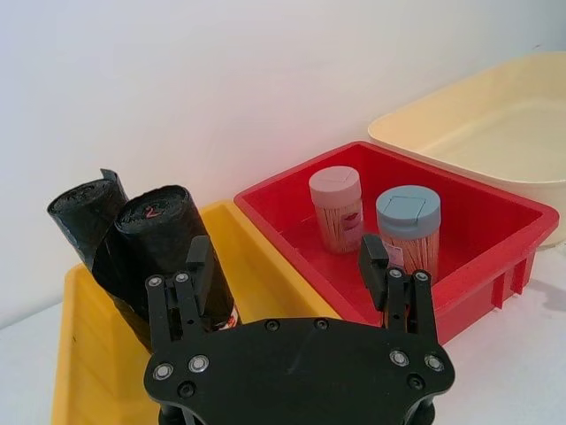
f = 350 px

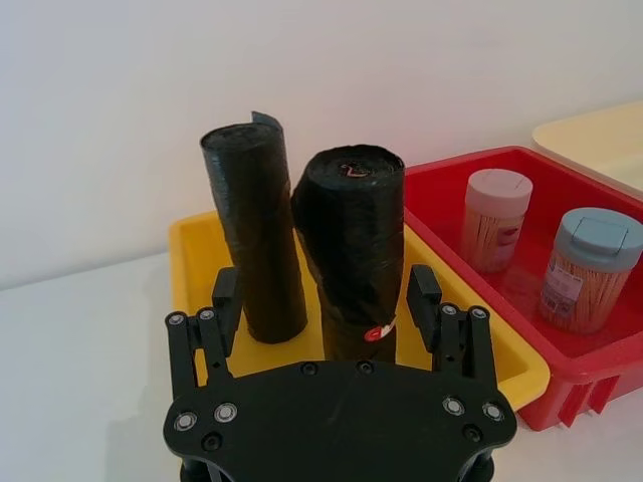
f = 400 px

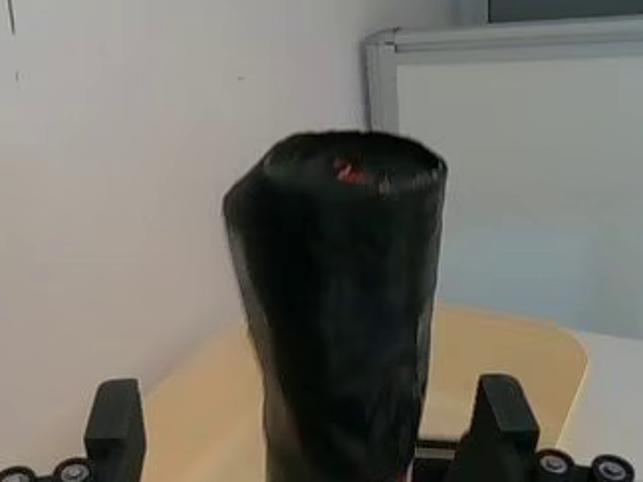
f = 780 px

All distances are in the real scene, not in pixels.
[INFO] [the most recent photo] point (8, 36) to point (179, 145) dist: 165mm
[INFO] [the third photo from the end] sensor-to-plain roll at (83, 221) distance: 228mm
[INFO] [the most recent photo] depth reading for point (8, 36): 444mm
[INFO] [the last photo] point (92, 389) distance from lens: 533mm
